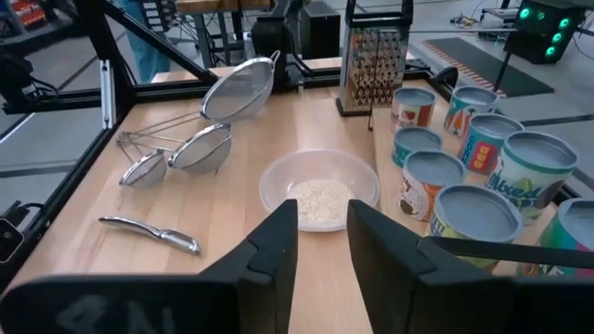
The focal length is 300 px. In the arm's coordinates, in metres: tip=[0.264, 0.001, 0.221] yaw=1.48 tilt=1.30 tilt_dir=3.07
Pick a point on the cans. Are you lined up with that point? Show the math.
Cans: at (436, 171)
Spot straight below the gripper: below the image
Gap right in the image ≈ 0.136 m
Gap up in the image ≈ 0.187 m
Image right, in the arm's axes = (cos(yaw), sin(yaw)) = (cos(1.48), sin(1.48)) = (0.091, 0.996)
Image up, in the arm's axes = (-sin(yaw), cos(yaw)) = (-0.996, 0.091)
Move = gap right × image right + gap up × image up = 0.136 × (0.091, 0.996) + 0.187 × (-0.996, 0.091) = (-0.174, 0.152) m
New position = tip + move = (0.264, 0.001) + (-0.174, 0.152) = (0.090, 0.153) m
Length of the move = √((-0.174)² + 0.152²) = 0.231 m
Lined up (within 0.02 m)? 0.231 ≥ 0.02, so no
